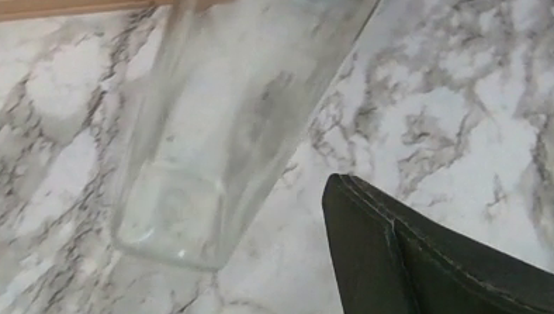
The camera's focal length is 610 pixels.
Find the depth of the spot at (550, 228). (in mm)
Roughly 420 mm.
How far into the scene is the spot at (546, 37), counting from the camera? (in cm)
49.5 cm.
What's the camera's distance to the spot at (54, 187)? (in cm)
It's roughly 34.7 cm from the lens.
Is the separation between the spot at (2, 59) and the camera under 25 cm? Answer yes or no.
no
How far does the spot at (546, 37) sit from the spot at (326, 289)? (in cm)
About 27.6 cm apart.
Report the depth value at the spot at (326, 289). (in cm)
I'd say 36.4 cm.
